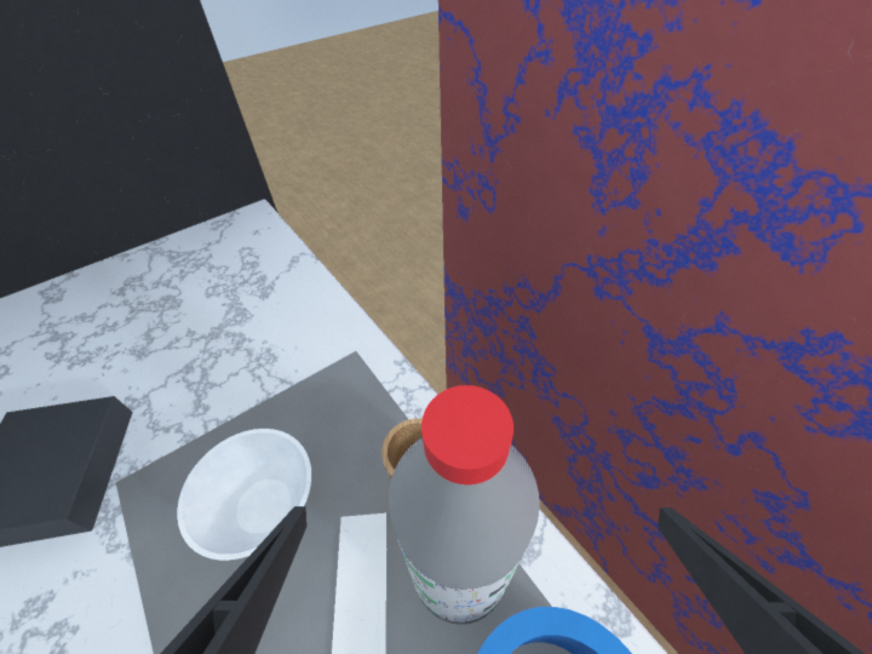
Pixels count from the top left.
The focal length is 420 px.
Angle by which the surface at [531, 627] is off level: 0°
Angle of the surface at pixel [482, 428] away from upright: 90°
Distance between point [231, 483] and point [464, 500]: 25.2 cm
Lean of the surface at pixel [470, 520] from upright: 25°
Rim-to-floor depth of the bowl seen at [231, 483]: 3.7 cm
